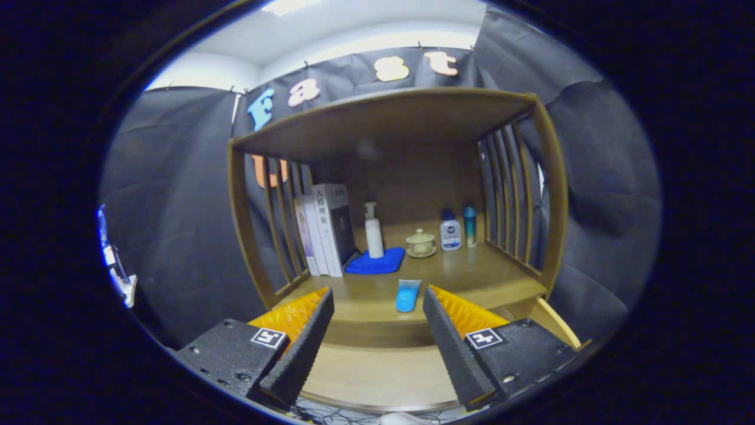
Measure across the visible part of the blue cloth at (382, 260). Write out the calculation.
Actual size ~ 14.7 cm
Edges: (347, 266), (402, 258)
Size in the image = sqrt((402 - 347)**2 + (266 - 258)**2) = 56 px
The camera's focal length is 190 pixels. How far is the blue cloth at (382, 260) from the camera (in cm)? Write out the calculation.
Depth = focal length * actual size / size in the image = 190 * 14.7 / 56 = 49.9 cm
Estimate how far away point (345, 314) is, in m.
0.282
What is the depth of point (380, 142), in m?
0.465
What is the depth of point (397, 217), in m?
0.557
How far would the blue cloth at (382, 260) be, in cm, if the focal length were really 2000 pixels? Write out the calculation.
Depth = focal length * actual size / size in the image = 2000 * 14.7 / 56 = 525.0 cm
